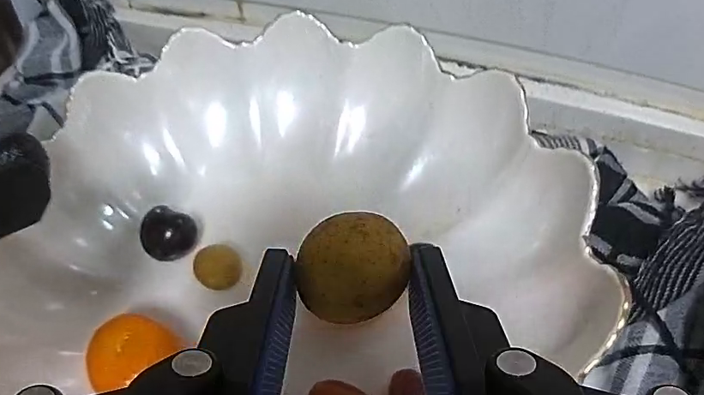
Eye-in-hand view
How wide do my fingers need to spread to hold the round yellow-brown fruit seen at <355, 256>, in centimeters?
2.5 centimeters
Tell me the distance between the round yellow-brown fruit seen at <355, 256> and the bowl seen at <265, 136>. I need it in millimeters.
187 millimeters
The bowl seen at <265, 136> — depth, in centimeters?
29.2 centimeters
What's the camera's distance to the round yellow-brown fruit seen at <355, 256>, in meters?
0.112 meters
